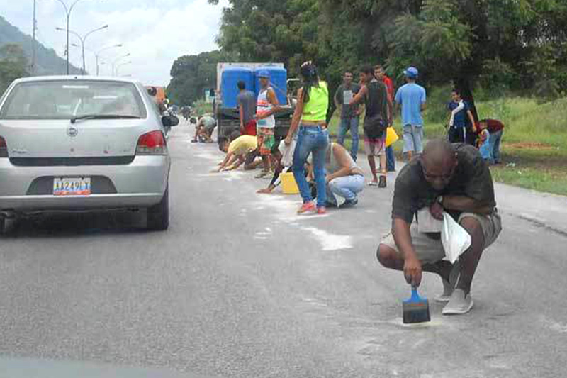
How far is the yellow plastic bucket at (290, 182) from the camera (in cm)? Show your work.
Edge pixels: (283, 172), (291, 194)
Physical size ≈ 34.8 cm
Size in the image = √((291 - 283)² + (194 - 172)²) = 23 px
Focal length ≈ 930 px
Distance from the camera = focal length × physical size / size in the image = 930 × 34.8 / 23 = 1407.1 cm
